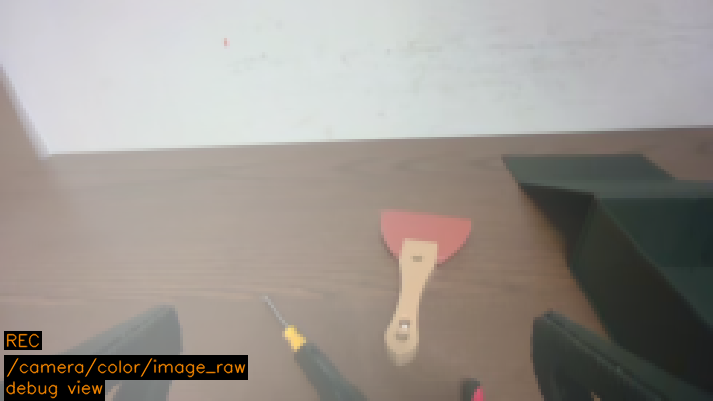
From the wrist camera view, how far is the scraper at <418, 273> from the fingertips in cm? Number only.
23.3
